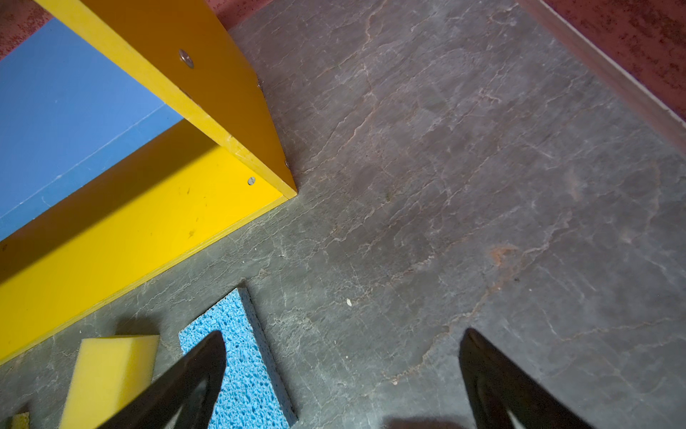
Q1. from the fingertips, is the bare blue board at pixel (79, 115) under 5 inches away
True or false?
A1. false

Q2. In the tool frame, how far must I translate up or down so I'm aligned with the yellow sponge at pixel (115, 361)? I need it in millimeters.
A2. It's 138 millimeters down.

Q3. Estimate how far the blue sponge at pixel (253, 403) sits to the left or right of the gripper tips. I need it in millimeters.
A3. Estimate: 72 millimeters to the left.

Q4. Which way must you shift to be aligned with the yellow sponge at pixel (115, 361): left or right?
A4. That's left.

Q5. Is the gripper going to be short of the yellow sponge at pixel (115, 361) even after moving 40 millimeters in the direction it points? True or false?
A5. true

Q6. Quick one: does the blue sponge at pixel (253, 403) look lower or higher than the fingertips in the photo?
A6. The blue sponge at pixel (253, 403) is lower in the photo.

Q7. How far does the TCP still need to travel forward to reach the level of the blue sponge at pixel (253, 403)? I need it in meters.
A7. Around 0.050 meters forward.

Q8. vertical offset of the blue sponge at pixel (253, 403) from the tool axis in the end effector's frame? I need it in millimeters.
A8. Go 136 millimeters down.

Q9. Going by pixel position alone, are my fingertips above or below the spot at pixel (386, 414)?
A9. In the image, the fingertips are above the spot at pixel (386, 414).

